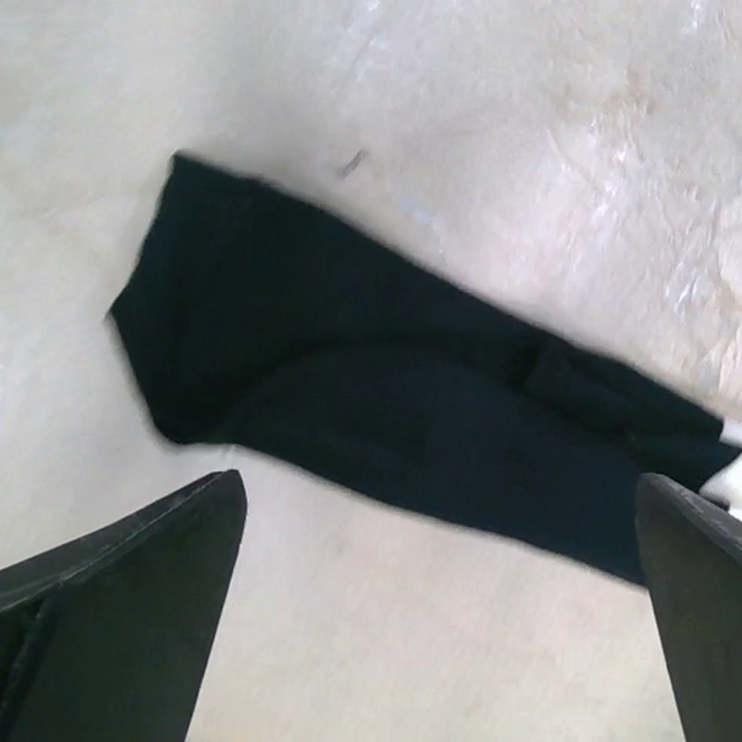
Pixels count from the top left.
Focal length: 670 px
How big is the sideways gap from the hand to the black cloth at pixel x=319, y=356, and which way? Roughly is fine.
=> Should be 4cm left.
How much reach is still needed along the approach axis to get level with the black cloth? Roughly is fine.
=> Roughly 6cm.
